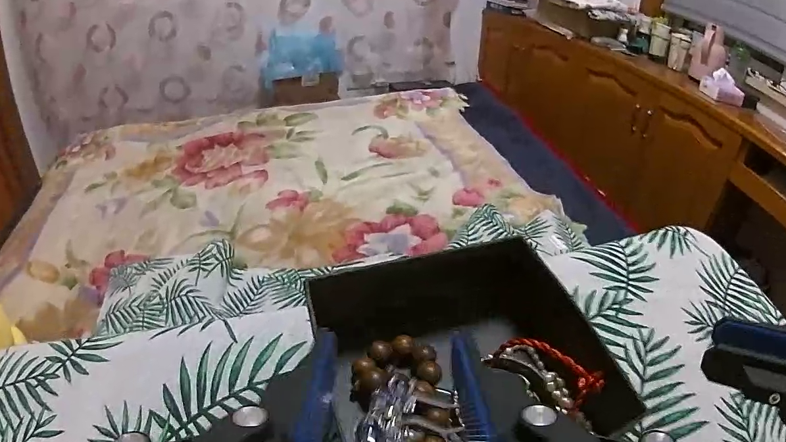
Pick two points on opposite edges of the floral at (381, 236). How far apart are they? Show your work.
True size ≈ 18.1 cm
Edges: (344, 240), (442, 231)
Size in the image = sqrt((442 - 344)^2 + (240 - 231)^2) = 98 px
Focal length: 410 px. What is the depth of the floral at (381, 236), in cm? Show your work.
Distance from the camera = focal length * true size / size in the image = 410 * 18.1 / 98 = 75.7 cm
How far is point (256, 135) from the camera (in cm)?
107.5
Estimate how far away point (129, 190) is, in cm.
84.4
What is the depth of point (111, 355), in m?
0.210
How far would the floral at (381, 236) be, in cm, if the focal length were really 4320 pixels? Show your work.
Distance from the camera = focal length * true size / size in the image = 4320 * 18.1 / 98 = 797.9 cm
